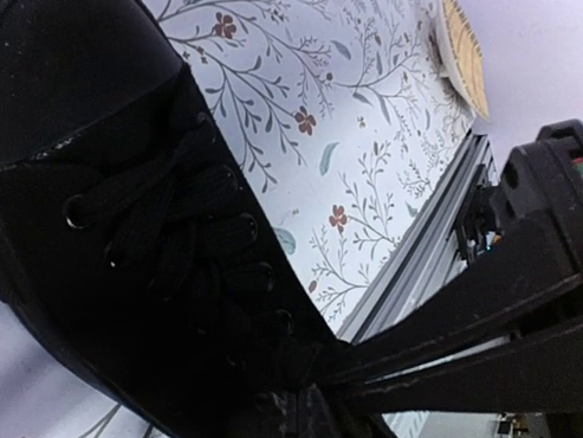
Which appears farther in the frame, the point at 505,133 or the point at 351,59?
the point at 505,133

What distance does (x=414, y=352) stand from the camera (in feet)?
0.30

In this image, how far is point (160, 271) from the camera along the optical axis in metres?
0.11

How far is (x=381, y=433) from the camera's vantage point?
0.492 ft

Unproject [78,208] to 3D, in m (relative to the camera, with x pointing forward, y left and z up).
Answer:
(0.092, 0.053, 0.002)

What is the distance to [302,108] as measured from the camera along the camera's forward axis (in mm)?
229

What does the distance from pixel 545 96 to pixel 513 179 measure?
62.7 cm

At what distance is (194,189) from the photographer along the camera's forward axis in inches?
4.28

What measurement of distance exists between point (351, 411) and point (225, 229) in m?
0.06

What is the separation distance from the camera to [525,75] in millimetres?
570

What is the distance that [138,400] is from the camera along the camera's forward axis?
0.11 metres

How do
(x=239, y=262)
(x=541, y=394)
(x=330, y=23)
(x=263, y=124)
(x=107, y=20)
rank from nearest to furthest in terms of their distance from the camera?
(x=541, y=394) < (x=107, y=20) < (x=239, y=262) < (x=263, y=124) < (x=330, y=23)

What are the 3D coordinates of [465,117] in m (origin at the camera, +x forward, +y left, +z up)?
(0.536, -0.253, 0.145)

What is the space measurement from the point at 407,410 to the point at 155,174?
0.282 feet

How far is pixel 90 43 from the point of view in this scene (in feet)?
0.29

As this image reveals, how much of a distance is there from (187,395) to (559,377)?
4.12 inches

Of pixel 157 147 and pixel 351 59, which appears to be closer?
pixel 157 147

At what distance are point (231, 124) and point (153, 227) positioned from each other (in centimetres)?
9.6

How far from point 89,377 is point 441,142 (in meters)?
0.42

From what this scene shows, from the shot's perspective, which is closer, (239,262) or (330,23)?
(239,262)

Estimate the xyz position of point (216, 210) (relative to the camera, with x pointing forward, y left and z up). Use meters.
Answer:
(0.114, 0.021, 0.002)

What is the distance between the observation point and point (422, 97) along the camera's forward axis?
0.40 metres

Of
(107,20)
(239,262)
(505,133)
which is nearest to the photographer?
(107,20)
